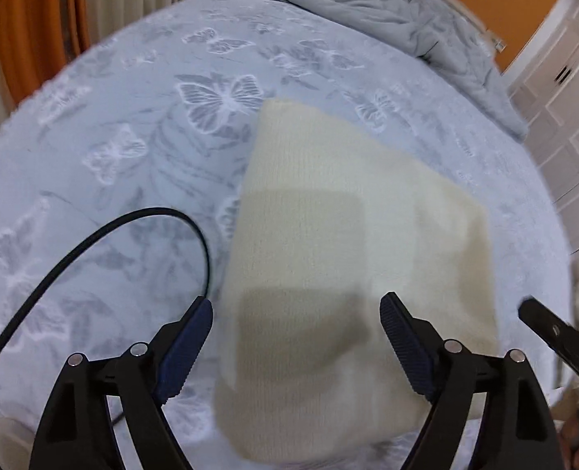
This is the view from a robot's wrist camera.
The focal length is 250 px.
Q1. In terms of distance to the camera, which is greater: pixel (172, 315) or pixel (231, 387)?
A1. pixel (172, 315)

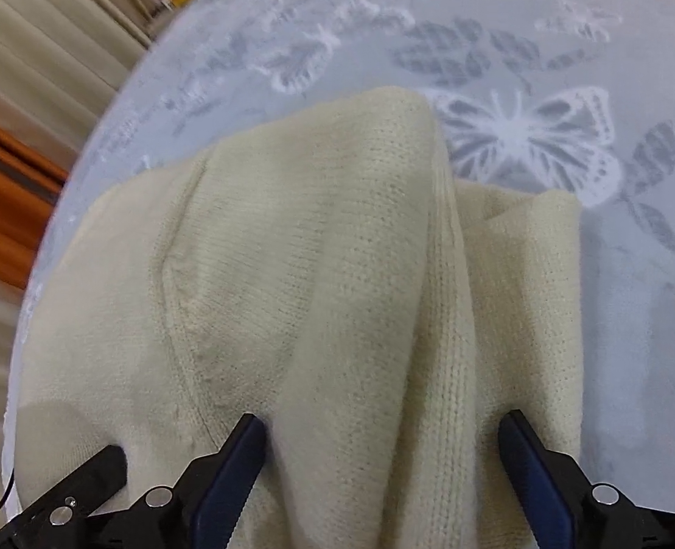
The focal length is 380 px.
Q2. In terms of distance to the camera, which is greater: pixel (90, 359) or pixel (439, 268)?
A2. pixel (90, 359)

